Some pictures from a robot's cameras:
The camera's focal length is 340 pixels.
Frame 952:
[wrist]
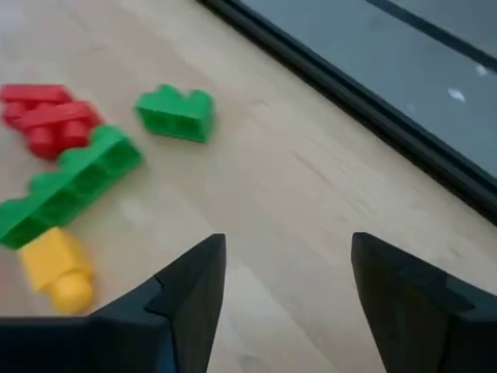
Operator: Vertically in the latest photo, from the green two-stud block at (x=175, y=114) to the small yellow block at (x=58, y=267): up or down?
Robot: Down.
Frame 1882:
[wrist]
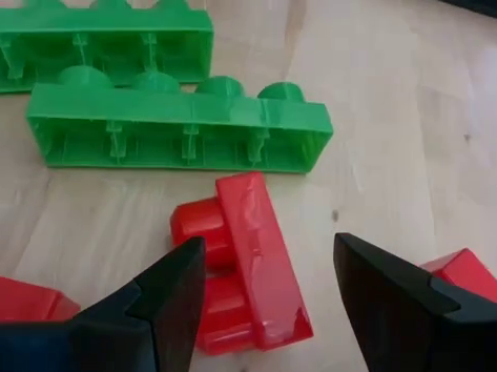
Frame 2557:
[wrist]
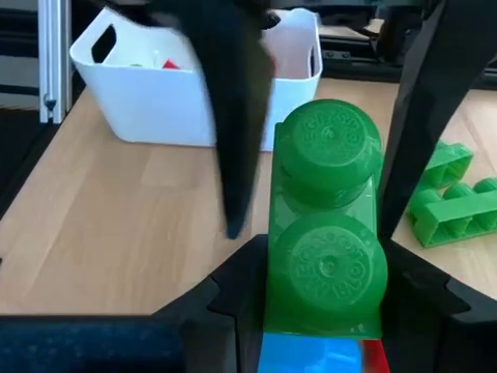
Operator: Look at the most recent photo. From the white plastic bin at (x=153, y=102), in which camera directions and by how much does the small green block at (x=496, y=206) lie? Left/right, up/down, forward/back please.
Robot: Right 26.6 cm / down 8.2 cm / back 1.2 cm.
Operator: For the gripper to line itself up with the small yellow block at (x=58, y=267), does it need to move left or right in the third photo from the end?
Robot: Left.
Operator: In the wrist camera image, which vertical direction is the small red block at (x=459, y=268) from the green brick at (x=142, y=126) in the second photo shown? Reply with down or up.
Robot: Down.
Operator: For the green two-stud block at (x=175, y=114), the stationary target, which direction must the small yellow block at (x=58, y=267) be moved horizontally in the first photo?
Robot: Right.
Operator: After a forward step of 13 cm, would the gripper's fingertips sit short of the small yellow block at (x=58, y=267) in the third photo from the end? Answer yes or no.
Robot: No.
